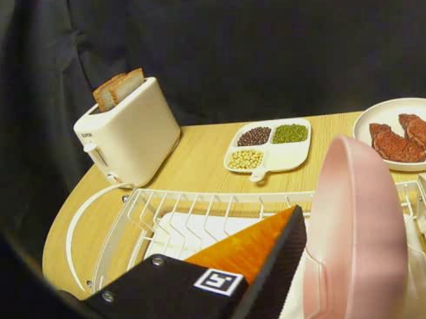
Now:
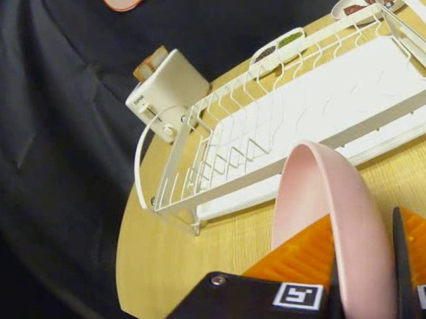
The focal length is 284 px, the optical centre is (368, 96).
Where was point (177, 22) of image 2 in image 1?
[176, 37]
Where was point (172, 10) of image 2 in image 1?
[176, 20]
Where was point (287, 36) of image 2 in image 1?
[287, 124]
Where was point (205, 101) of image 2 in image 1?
[150, 194]
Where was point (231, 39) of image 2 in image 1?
[223, 85]
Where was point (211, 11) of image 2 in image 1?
[213, 45]
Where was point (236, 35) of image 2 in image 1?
[230, 83]
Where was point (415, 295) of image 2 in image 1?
on the gripper
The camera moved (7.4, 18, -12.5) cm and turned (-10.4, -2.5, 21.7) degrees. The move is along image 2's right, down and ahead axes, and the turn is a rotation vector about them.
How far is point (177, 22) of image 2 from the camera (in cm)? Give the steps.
In image 1: (176, 37)
Lens distortion: too large to triangulate
Depth: about 68.4 cm
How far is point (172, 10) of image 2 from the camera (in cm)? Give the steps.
In image 1: (176, 20)
Lens distortion: too large to triangulate
Depth: about 65.6 cm
